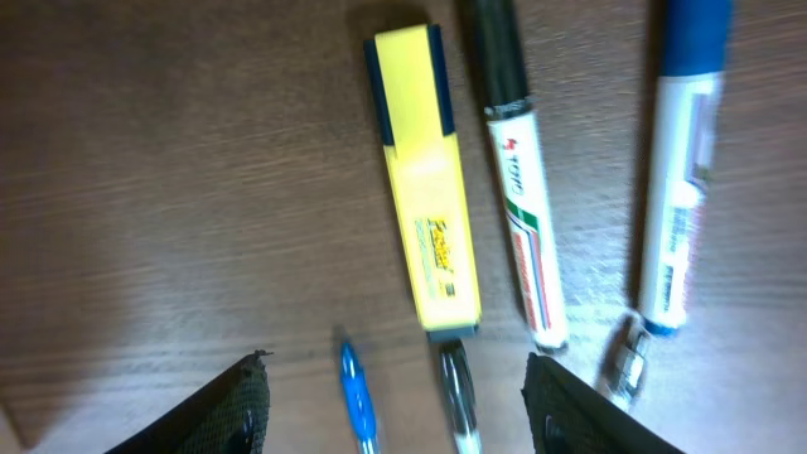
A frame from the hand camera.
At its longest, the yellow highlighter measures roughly 0.11 metres.
